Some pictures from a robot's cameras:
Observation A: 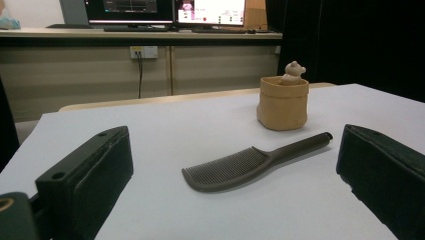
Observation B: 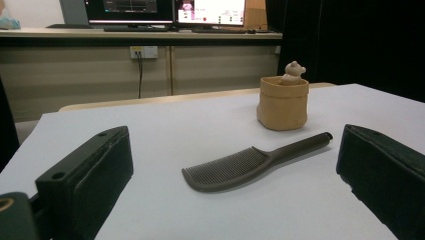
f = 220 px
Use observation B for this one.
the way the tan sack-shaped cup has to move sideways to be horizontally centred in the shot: left.
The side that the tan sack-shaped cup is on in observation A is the right.
